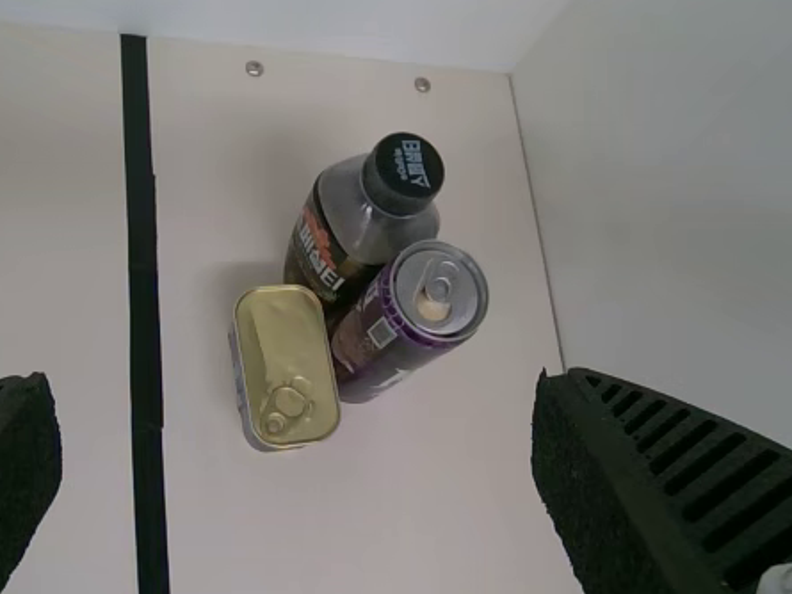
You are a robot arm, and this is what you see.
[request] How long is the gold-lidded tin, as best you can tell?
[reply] around 10.0 cm
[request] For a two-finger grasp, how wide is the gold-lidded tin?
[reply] About 5.9 cm across.
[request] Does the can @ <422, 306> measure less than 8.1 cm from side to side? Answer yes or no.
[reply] yes
